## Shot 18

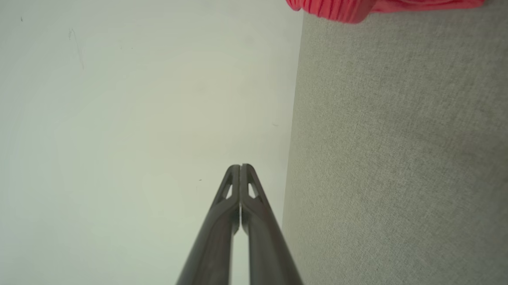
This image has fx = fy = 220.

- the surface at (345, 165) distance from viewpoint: 25 cm
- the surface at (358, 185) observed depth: 23 cm
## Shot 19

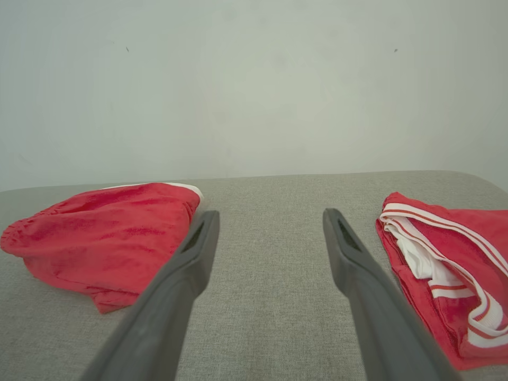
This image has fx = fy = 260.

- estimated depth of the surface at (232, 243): 30 cm
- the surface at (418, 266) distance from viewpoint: 21 cm
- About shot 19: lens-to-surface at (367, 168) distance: 63 cm
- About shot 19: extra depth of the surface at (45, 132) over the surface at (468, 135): 14 cm
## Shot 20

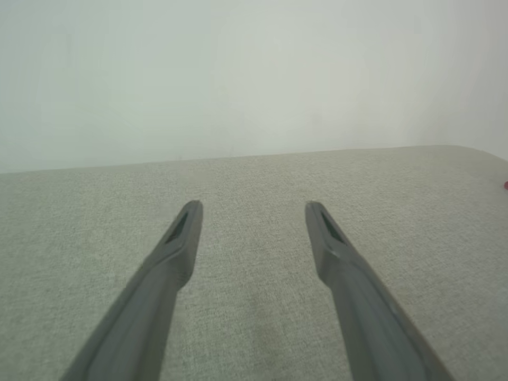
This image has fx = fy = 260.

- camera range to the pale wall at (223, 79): 47 cm
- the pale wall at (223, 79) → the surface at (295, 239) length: 36 cm
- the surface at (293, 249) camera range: 20 cm
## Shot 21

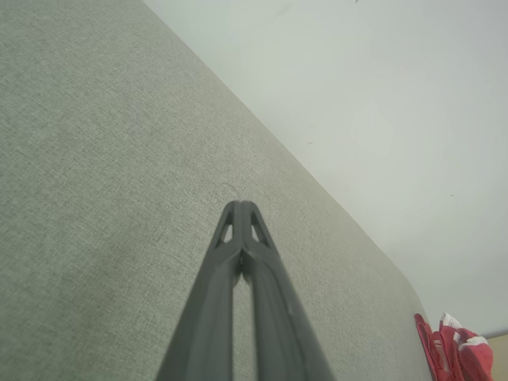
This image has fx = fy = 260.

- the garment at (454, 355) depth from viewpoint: 44 cm
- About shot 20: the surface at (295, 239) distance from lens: 21 cm
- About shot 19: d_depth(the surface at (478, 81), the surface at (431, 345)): 47 cm
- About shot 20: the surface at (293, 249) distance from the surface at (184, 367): 11 cm
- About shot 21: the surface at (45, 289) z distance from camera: 11 cm
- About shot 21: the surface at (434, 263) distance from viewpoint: 91 cm
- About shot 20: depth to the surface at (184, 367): 12 cm
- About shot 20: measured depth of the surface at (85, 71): 39 cm
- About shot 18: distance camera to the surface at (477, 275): 11 cm
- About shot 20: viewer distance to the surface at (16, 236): 18 cm
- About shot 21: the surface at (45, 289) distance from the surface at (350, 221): 49 cm
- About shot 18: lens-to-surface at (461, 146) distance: 13 cm
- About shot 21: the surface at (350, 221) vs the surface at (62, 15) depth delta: 30 cm
